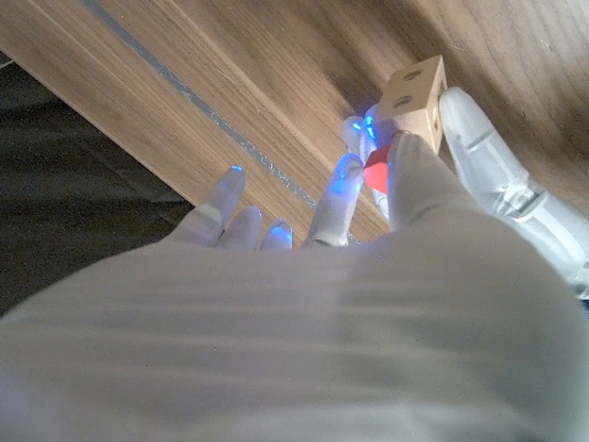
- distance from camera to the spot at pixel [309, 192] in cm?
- 43.2 centimetres
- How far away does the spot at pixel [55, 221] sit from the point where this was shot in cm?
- 45.9 centimetres
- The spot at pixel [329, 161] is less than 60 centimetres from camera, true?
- yes
